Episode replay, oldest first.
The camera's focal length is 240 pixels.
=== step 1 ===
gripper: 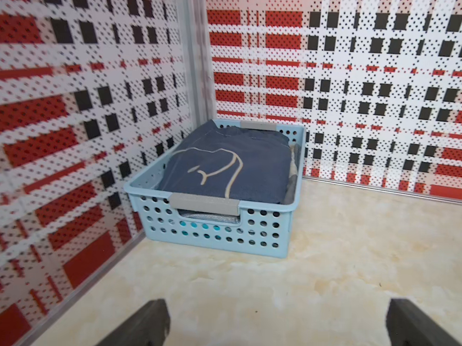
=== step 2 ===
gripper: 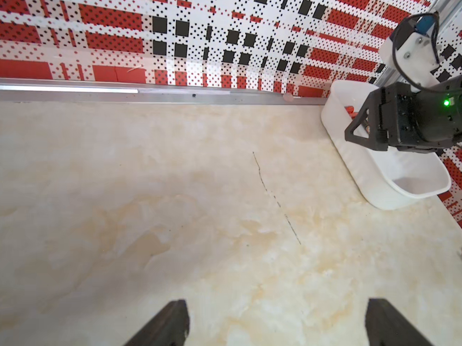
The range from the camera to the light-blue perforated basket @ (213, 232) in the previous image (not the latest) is 0.308 metres.
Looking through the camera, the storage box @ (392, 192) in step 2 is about 0.324 metres away.
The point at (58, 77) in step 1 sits 0.298 metres from the camera.
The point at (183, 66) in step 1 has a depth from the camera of 0.488 metres.
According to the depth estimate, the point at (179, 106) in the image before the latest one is 0.493 metres from the camera.
